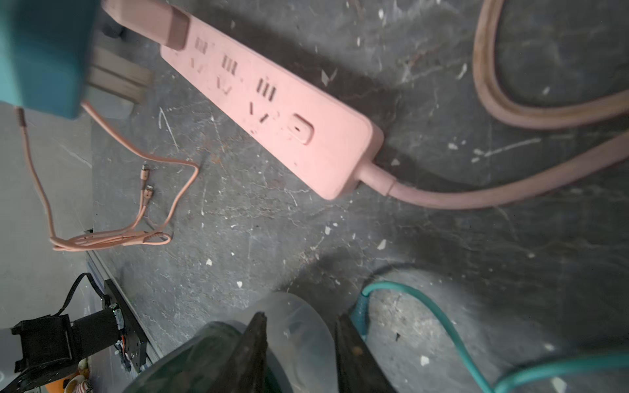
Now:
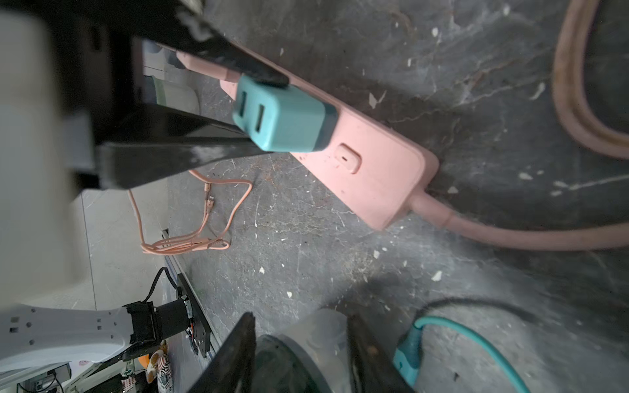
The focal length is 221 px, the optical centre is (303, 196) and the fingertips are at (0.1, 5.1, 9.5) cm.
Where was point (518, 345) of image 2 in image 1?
[447, 297]
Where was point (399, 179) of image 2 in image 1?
[348, 148]
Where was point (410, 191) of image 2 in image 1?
[359, 159]
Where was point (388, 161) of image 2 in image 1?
[339, 130]
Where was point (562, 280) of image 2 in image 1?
[479, 235]
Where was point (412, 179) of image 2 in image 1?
[360, 147]
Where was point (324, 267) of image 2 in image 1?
[276, 250]
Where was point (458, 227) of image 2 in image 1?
[399, 193]
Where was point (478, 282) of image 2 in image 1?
[416, 246]
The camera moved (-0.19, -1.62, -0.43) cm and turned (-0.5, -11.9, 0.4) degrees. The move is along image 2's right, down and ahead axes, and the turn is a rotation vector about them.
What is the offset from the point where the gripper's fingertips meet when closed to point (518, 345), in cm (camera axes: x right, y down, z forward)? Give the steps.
Same point in image 1: (447, 297)
Lens distortion: small
With the camera's turn undone = (447, 297) rotated by (0.5, 11.9, -0.4) degrees = (524, 312)
Disparity in y = 312 − 345 = -33 px
Pixels from centre = 312 − 196 = 116 px
Depth = (focal length × move down − pixels from centre × move ahead) / disparity = (221 × (-1.62) − 116 × (-0.43)) / (-33) = (-358.02 − (-49.88)) / (-33) = -308.14 / (-33) = 9.3 cm
Right of the camera ≈ 9.1 cm
Down from the camera ≈ 5.9 cm
From the fingertips = (right, down, depth) − fingertips = (9.1, 5.9, 9.3) − (0.1, 5.1, 9.5) = (9.0, 0.8, -0.2) cm
Would closing now pinch that exact spot? no
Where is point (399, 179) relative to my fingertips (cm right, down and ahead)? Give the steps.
Same point in image 1: (348, 148)
Lens distortion: small
With the camera's turn undone = (348, 148) rotated by (0.5, 11.9, -0.4) degrees = (398, 142)
Disparity in y = 142 − 179 = -37 px
Pixels from centre = 142 − 196 = -54 px
Depth = (focal length × move down − pixels from centre × move ahead) / disparity = (221 × (-1.62) − (-54) × (-0.43)) / (-37) = (-358.02 − 23.22) / (-37) = -381.24 / (-37) = 10.3 cm
Right of the camera = (x − centre x) × depth / focal length = (399 − 303) × 10.3 / 221 = 4.5 cm
Down from the camera = (y − centre y) × depth / focal length = (179 − 196) × 10.3 / 221 = -0.8 cm
From the fingertips = (right, down, depth) − fingertips = (4.5, -0.8, 10.3) − (0.1, 5.1, 9.5) = (4.4, -5.9, 0.8) cm
Would closing now pinch that exact spot? no
